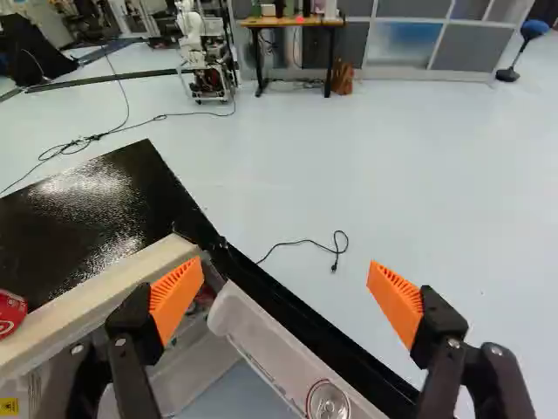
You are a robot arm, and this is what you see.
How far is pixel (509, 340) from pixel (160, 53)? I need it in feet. 20.5 ft
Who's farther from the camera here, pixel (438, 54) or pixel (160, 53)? Pixel (160, 53)
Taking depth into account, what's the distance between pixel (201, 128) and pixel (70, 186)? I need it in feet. 6.8 ft
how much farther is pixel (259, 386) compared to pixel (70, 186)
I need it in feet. 1.3 ft
